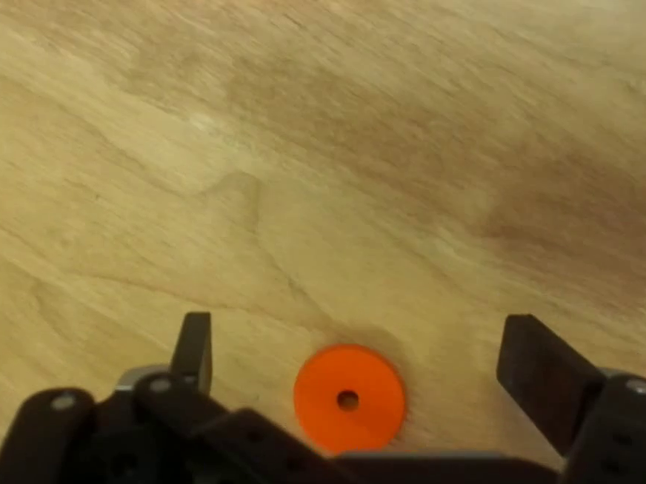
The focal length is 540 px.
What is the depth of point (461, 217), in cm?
18.1
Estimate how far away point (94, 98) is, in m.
0.204
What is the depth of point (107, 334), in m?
0.202
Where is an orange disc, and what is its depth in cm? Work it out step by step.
Position in the image: (348, 385)
Edge pixels: (294, 403), (404, 392)
Size in pixels = sqrt((404 - 294)^2 + (403 - 392)^2) = 111 px
True size: about 3.6 cm
Depth = focal length * true size / size in pixels = 540 * 3.6 / 111 = 17.5 cm
